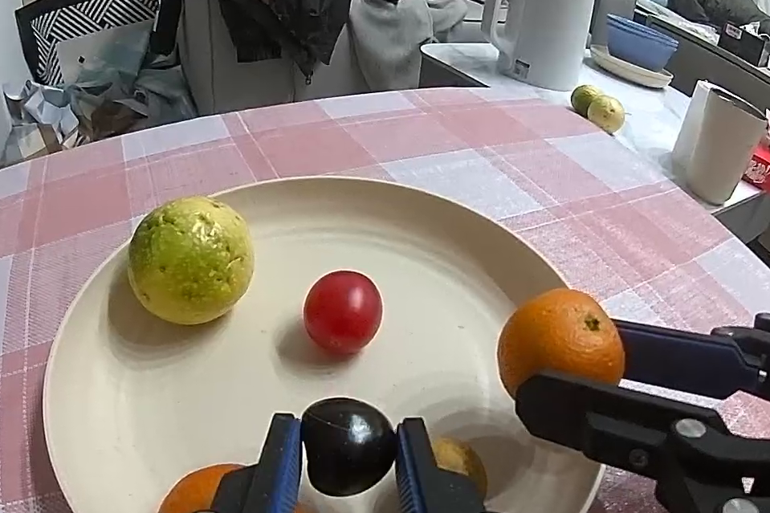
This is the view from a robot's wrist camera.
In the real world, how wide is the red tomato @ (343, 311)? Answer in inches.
1.2 inches

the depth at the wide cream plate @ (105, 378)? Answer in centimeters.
16.7 centimeters

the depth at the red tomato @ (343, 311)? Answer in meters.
0.174 meters

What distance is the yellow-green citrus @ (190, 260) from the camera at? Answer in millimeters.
164 millimeters

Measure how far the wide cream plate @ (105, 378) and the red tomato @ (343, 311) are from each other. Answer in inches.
3.6 inches

